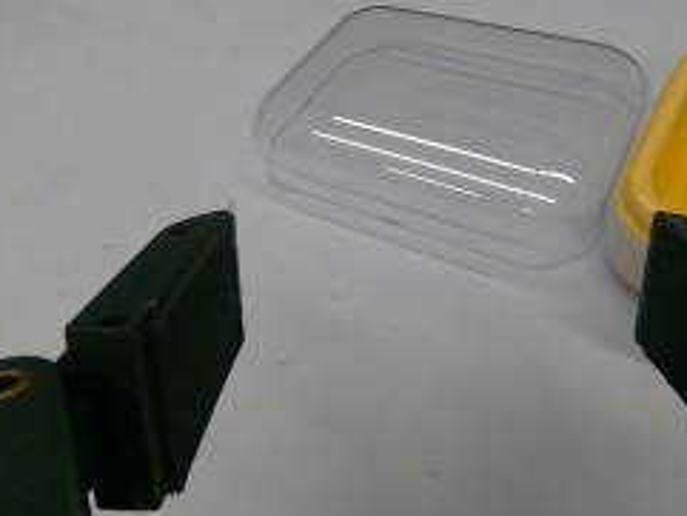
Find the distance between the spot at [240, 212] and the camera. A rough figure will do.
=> 9 inches
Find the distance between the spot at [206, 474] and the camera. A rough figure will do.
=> 7 inches
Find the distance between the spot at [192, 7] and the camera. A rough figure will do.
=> 13 inches
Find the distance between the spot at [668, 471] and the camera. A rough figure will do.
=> 6 inches
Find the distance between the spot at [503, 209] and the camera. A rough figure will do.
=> 8 inches
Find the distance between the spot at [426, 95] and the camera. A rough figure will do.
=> 10 inches
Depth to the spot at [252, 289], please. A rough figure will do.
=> 8 inches
